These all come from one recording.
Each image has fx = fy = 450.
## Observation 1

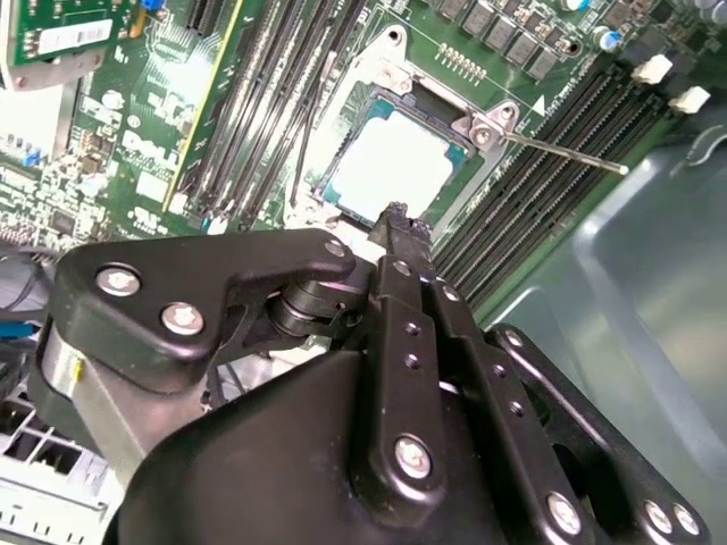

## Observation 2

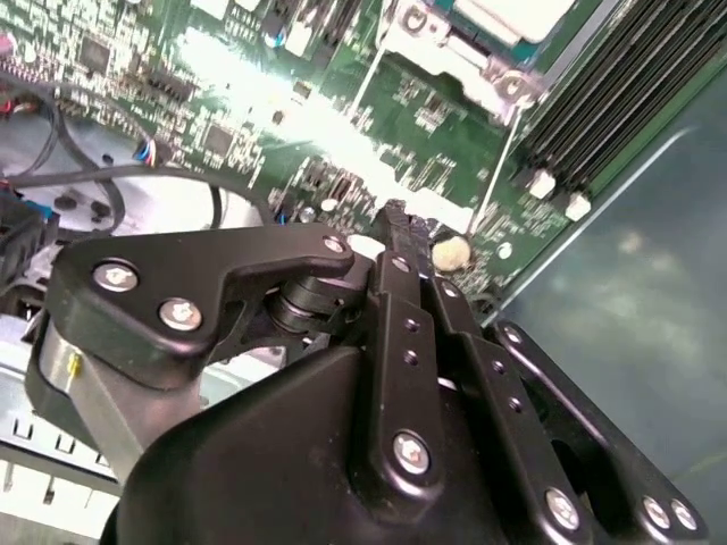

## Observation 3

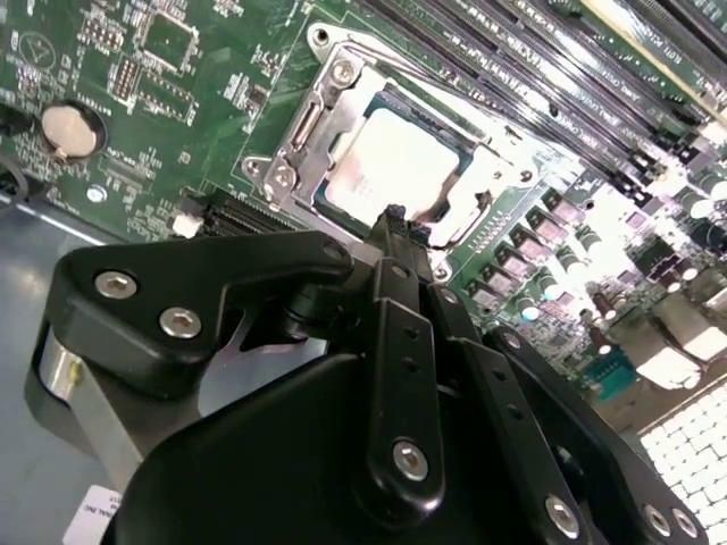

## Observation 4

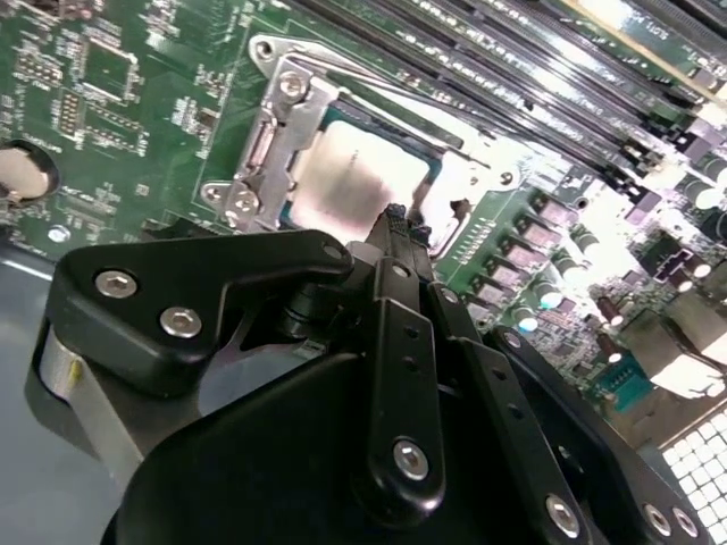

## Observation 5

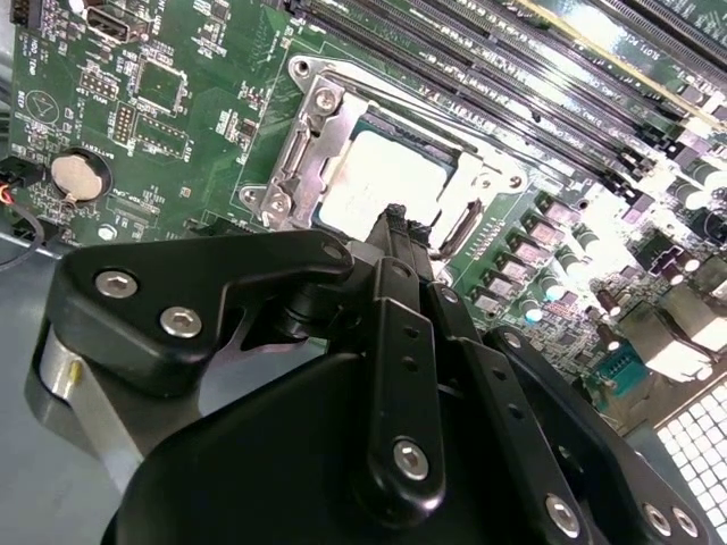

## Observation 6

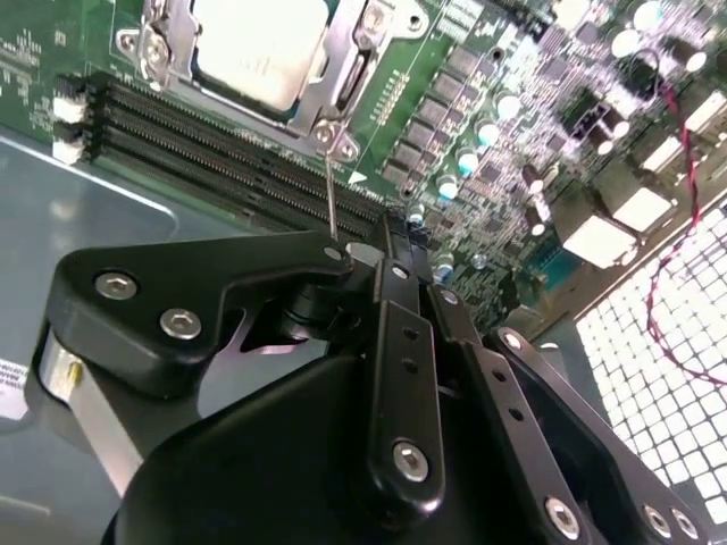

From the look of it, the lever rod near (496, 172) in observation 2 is 20.4cm from the camera.
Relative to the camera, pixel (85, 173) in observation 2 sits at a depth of 19.7cm.
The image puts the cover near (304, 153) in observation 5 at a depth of 17.3cm.
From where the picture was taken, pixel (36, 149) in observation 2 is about 21.8cm away.
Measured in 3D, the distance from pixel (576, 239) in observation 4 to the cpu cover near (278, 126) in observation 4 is 12.1cm.
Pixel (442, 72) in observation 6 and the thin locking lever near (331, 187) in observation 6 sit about 6.7cm from each other.
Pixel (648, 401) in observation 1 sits 14.6cm from the camera.
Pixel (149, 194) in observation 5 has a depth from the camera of 19.1cm.
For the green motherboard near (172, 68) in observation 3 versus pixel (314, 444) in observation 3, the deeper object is the green motherboard near (172, 68) in observation 3.
